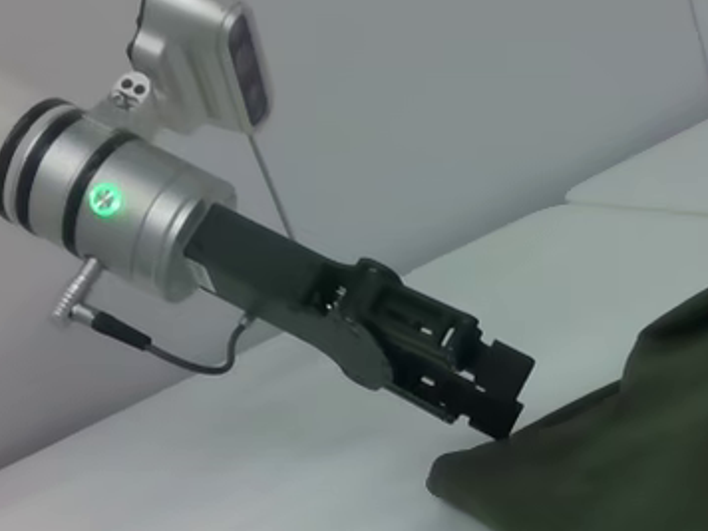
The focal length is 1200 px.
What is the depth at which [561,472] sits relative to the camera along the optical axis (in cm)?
47.4

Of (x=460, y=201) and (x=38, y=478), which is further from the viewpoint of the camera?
(x=460, y=201)

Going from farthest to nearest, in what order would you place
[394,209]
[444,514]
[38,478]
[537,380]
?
[394,209], [38,478], [537,380], [444,514]

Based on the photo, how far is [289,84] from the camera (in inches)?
33.97

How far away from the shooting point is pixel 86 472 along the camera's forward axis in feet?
2.38

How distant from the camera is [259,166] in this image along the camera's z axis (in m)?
0.86

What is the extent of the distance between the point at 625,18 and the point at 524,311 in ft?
1.17

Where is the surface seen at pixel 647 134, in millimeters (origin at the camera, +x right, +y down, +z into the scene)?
(242, -109, 985)

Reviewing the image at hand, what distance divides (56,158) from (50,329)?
328 millimetres

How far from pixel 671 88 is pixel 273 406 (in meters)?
0.47

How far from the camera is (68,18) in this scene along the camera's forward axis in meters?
0.80

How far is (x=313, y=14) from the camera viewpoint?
2.839 ft

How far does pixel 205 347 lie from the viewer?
0.86 meters

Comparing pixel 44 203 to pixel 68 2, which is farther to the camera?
pixel 68 2

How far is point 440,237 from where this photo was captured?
919 mm

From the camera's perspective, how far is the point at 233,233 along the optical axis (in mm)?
504

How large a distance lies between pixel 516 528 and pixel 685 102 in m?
0.64

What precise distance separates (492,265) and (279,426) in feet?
0.74

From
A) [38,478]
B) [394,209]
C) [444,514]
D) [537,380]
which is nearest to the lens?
[444,514]

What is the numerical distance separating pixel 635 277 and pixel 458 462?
234 millimetres

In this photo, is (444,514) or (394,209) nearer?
(444,514)

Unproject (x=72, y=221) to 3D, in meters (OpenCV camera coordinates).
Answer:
(-0.114, -0.018, 0.508)

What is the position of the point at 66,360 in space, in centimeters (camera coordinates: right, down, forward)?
(-19.0, 6.4, 82.0)
